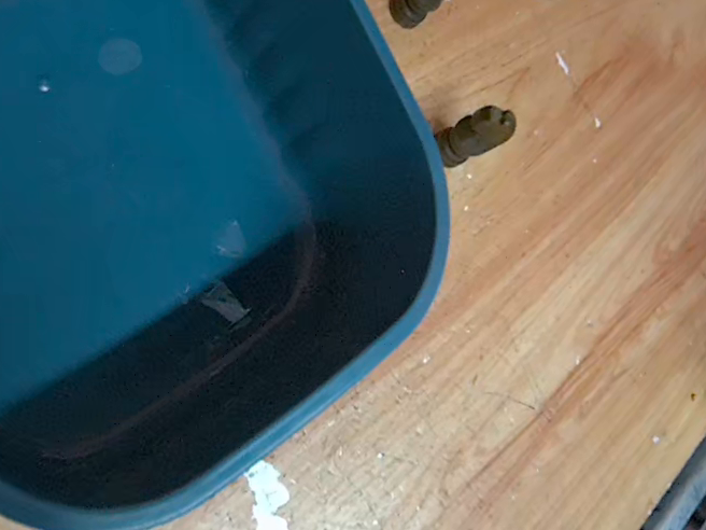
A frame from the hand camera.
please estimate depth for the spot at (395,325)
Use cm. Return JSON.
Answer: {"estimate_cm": 21.0}
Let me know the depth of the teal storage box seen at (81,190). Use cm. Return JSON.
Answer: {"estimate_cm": 23.0}
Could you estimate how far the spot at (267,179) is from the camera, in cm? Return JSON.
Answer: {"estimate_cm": 27.1}
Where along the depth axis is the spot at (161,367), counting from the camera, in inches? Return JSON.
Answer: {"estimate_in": 9.2}
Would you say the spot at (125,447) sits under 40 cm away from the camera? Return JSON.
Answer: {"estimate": true}
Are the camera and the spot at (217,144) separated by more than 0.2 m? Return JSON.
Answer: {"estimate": true}
